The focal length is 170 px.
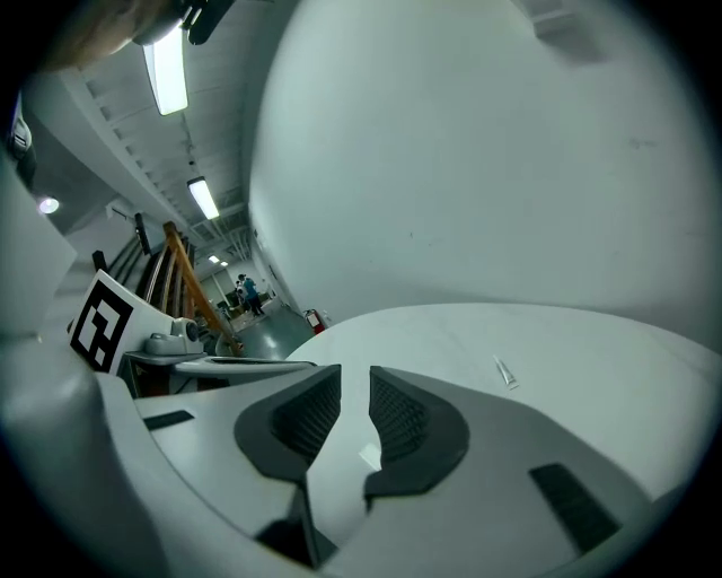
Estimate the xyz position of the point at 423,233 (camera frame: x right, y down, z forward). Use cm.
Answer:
(18.8, -15.0, 46.9)

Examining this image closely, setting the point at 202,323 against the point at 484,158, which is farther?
the point at 202,323

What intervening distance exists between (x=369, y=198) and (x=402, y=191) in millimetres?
140

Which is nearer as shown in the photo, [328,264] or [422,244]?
[422,244]

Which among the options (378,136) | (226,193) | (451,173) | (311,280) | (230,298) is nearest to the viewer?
(451,173)

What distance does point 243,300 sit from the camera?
4.257 metres

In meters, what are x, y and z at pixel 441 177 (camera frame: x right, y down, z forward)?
(0.200, -0.259, 0.351)

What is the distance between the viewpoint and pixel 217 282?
4.100 m

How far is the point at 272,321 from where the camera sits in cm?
377.3

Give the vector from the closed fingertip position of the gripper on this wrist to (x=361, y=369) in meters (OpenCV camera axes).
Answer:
(0.012, 0.147, 0.270)

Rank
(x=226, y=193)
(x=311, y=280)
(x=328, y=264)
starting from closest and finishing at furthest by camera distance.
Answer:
(x=328, y=264) < (x=311, y=280) < (x=226, y=193)

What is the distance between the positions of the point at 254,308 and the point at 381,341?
4.997 m

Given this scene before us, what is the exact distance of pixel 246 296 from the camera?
166.15 inches

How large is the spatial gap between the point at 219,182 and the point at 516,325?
3.387 meters

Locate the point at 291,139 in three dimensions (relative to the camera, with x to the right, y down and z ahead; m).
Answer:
(-0.361, -0.775, 0.713)

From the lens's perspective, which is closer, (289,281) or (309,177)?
(309,177)

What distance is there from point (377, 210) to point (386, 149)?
0.199 meters

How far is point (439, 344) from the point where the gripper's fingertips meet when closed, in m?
0.318

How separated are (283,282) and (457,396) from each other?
315.0 centimetres

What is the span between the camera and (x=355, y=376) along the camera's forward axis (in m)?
0.363

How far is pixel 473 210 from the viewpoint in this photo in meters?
0.335

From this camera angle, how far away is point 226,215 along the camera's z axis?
2659mm

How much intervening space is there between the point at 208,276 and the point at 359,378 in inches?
223.26

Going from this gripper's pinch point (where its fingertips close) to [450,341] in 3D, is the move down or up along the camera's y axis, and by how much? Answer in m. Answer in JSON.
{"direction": "down", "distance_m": 0.074}

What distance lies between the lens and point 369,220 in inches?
24.18

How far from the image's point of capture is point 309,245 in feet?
3.846

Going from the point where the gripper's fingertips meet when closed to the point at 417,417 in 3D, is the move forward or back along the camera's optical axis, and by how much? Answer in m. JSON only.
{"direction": "back", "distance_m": 0.043}
